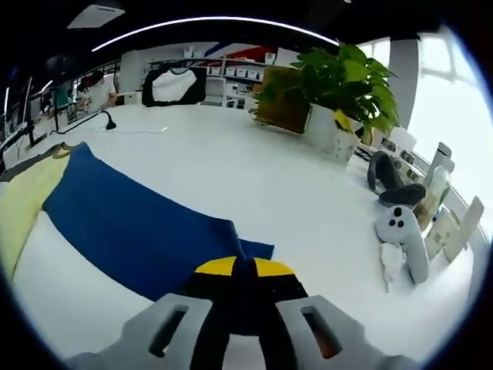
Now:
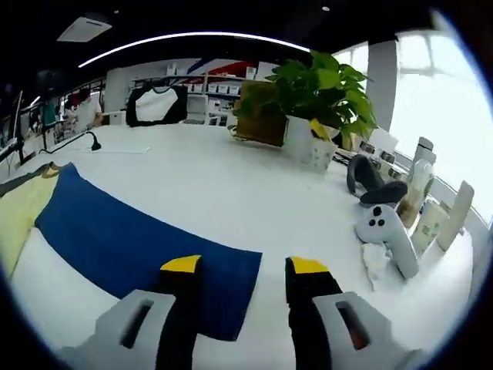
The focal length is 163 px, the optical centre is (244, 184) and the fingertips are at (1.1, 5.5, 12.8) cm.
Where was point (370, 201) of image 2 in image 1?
[388, 200]
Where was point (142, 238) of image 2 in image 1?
[158, 222]
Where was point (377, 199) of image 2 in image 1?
[394, 199]
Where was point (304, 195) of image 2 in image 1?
[327, 186]
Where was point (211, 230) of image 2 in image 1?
[231, 213]
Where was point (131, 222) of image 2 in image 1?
[146, 204]
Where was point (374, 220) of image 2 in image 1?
[394, 220]
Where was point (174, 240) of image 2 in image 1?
[192, 225]
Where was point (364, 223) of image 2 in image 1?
[384, 222]
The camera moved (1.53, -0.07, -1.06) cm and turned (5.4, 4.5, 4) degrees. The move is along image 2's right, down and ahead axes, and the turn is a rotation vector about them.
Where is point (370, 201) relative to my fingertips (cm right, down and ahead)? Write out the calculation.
In image 1: (388, 200)
Lens distortion: too large to triangulate
Depth ≈ 24.1 cm
Right of the camera ≈ 23.9 cm
Down from the camera ≈ 3.3 cm
Offset = (right, down, depth) − fingertips = (23.9, 3.3, 24.1) − (1.1, 5.5, 12.8) = (22.8, -2.2, 11.3) cm
Between the fingers? no
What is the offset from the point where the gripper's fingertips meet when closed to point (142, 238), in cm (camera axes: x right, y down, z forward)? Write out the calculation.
In image 1: (158, 222)
Lens distortion: too large to triangulate
Depth ≈ 13.7 cm
Right of the camera ≈ -10.5 cm
Down from the camera ≈ 5.6 cm
Offset = (right, down, depth) − fingertips = (-10.5, 5.6, 13.7) − (1.1, 5.5, 12.8) = (-11.6, 0.1, 0.9) cm
Between the fingers? no
